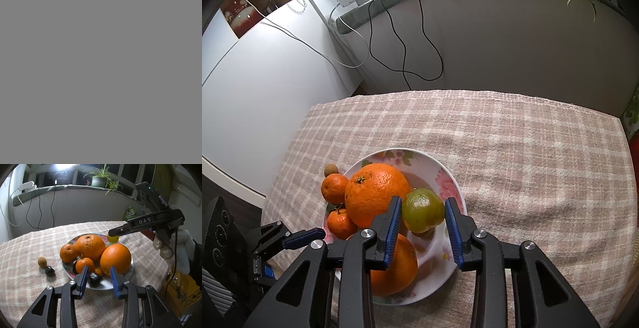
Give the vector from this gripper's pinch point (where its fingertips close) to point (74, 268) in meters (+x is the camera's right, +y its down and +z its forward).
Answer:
(-0.048, 0.005, 0.011)

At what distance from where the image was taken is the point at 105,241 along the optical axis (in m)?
0.247

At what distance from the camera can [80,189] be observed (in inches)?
17.77

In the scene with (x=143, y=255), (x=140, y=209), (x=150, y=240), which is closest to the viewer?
(x=143, y=255)

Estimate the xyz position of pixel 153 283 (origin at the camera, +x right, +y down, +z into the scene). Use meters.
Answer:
(0.166, 0.108, 0.178)

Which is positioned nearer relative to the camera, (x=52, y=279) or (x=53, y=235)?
(x=52, y=279)

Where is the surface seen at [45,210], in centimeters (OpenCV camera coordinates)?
(-38.4, -26.1, 40.4)

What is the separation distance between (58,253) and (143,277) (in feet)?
0.848

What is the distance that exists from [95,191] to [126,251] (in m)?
0.604

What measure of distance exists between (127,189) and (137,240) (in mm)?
1884

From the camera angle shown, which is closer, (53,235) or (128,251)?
(128,251)

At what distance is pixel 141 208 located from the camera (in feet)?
3.146

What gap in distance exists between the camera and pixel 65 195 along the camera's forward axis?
16.65 inches

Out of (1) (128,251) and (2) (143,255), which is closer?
(1) (128,251)

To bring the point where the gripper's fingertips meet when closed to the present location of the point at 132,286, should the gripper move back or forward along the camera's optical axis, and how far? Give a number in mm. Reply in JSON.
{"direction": "back", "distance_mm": 63}

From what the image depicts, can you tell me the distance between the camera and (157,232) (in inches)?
5.04

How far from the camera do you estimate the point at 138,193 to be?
0.473 ft

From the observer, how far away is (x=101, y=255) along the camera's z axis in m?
0.173

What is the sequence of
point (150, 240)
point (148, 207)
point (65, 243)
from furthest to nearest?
point (150, 240), point (65, 243), point (148, 207)

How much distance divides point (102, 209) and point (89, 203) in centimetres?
14.9

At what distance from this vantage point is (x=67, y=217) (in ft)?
1.814

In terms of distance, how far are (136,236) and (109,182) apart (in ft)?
1.520

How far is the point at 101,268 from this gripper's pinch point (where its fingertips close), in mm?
31

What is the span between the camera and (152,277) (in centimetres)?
19.4

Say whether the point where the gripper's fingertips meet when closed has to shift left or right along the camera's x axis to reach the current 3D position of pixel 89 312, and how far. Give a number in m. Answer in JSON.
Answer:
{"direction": "left", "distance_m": 0.019}

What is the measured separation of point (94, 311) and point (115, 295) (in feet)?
0.185

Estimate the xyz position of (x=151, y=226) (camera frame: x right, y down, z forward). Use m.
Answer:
(0.091, -0.037, 0.112)
